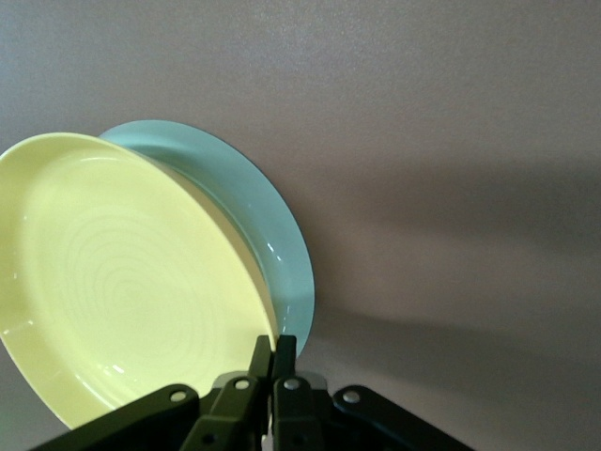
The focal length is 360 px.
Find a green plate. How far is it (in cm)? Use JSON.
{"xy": [268, 236], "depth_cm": 19.0}
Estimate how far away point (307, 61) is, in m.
0.16
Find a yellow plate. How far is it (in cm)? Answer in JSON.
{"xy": [123, 283], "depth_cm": 19.7}
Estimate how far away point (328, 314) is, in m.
0.20
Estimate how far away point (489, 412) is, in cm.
18.6
